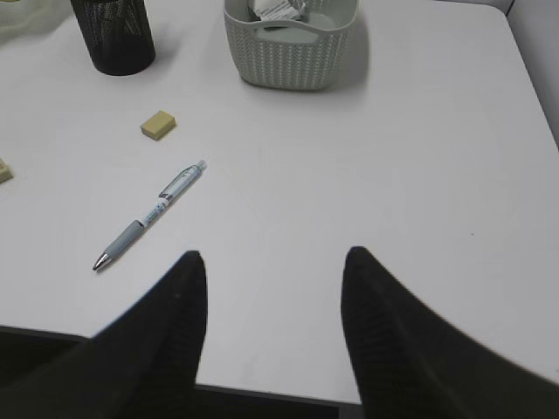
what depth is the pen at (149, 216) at Estimated at 39.8 centimeters.
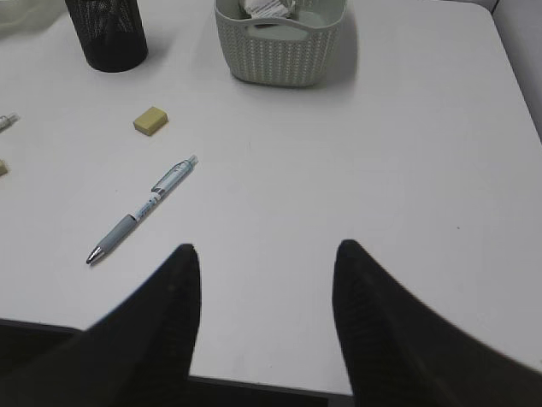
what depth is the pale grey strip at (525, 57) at Estimated at 55.3 centimeters.
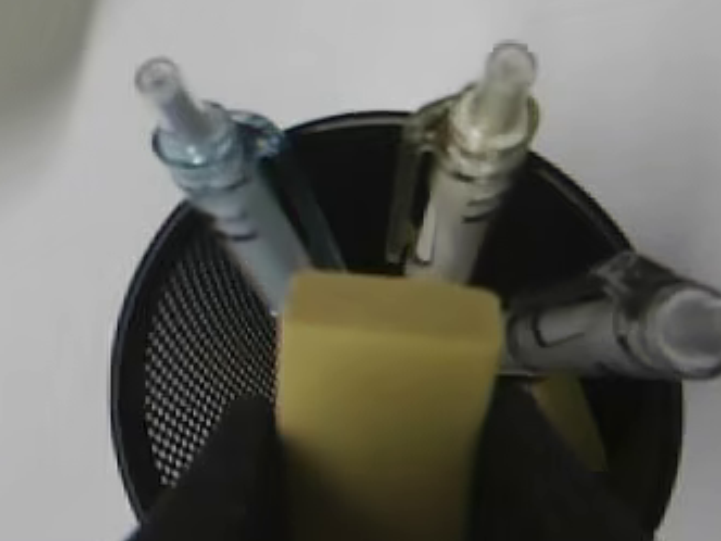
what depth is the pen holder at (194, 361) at Estimated at 18.2 centimeters.
